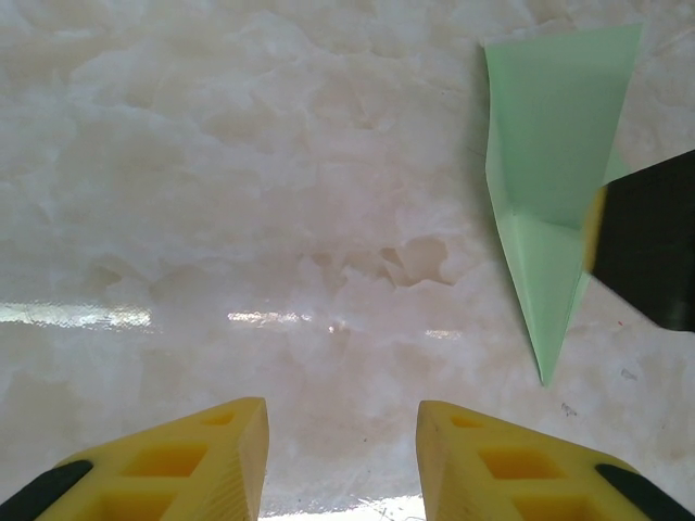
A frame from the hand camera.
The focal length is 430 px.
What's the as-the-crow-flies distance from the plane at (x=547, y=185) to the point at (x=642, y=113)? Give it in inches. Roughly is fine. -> 5 in
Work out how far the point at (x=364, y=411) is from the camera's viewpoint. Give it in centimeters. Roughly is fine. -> 21 cm
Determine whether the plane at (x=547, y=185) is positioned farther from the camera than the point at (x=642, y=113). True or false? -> False
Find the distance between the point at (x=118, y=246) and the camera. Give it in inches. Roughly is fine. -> 7 in
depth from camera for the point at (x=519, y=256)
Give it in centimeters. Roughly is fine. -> 25 cm
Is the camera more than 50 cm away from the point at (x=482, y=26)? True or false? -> False
